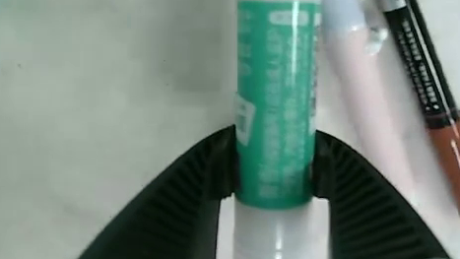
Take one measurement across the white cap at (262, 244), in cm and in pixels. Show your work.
Physical size: about 2.2 cm
Endpoints: (234, 243), (306, 247)
Size in pixels = sqrt((306 - 234)^2 + (247 - 243)^2) = 72 px
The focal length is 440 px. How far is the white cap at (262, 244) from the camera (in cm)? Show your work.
Depth = focal length * physical size / size in pixels = 440 * 2.2 / 72 = 13.4 cm
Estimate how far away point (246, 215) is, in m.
0.131
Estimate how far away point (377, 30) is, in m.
0.169
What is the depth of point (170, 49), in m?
0.161
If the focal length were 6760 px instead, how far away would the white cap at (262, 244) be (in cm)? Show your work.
Depth = focal length * physical size / size in pixels = 6760 * 2.2 / 72 = 206.6 cm
